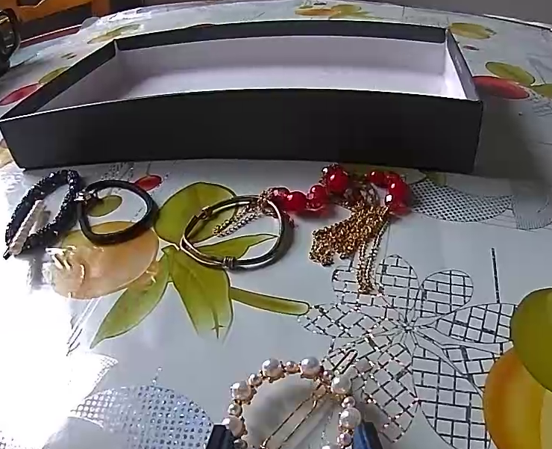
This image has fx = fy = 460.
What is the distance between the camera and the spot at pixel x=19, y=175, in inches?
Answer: 11.4
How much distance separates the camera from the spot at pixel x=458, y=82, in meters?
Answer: 0.275
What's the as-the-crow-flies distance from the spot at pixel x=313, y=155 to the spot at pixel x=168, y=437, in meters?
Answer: 0.164
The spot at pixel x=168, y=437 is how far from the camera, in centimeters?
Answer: 12.7
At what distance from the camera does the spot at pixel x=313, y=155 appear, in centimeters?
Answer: 24.5
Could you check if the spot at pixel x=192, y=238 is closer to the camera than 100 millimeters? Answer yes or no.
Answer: no
